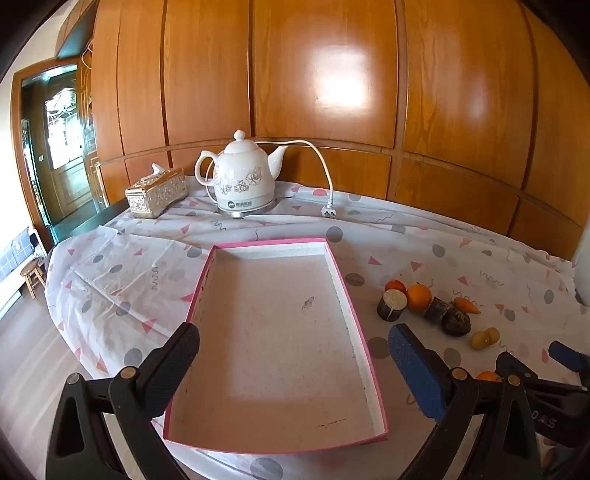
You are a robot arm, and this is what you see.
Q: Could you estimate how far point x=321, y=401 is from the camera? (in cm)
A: About 18.3cm from the camera.
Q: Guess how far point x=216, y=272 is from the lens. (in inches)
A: It's roughly 13.5in from the lens.
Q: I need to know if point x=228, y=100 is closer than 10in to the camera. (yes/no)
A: No.
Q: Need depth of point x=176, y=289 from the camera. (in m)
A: I'd say 0.317m.
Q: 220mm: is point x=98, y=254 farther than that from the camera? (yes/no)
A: Yes.
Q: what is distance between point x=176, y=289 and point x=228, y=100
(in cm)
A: It's about 53.8cm.
